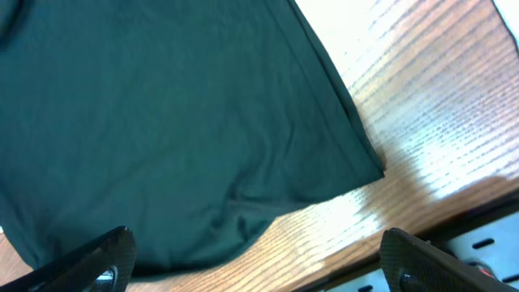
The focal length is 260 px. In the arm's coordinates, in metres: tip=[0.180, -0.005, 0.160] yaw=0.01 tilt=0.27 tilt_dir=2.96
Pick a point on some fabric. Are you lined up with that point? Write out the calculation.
Fabric: at (182, 133)
Spot straight below the gripper: (306, 118)
Error right in the picture ≈ -0.133 m
Error up in the picture ≈ -0.029 m
Picture right, in the arm's axes = (cos(yaw), sin(yaw)) = (cos(0.01), sin(0.01)) = (1.000, 0.010)
Picture up, in the arm's axes = (-sin(yaw), cos(yaw)) = (-0.010, 1.000)
Move = error right * picture right + error up * picture up = -0.133 * (1.000, 0.010) + (-0.029) * (-0.010, 1.000) = (-0.133, -0.030) m
Target = tip + move = (0.180, -0.005) + (-0.133, -0.030) = (0.047, -0.035) m
Distance to move = sqrt((-0.133)^2 + (-0.030)^2) = 0.136 m
Lined up (within 0.02 m)? 0.136 >= 0.02, so no
